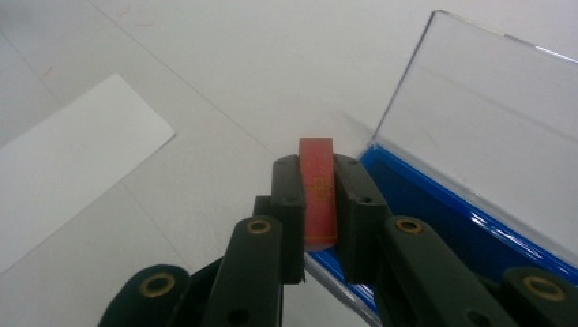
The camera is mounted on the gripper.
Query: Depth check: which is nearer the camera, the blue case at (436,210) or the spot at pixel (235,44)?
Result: the blue case at (436,210)
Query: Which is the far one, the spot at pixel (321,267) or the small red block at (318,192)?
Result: the spot at pixel (321,267)
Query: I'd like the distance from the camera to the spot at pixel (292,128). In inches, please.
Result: approx. 8.9 in
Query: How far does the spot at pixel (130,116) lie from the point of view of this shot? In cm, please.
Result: approx. 24.9 cm
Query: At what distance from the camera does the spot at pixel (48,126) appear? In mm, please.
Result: approx. 253 mm
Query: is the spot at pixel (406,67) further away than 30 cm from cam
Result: nope
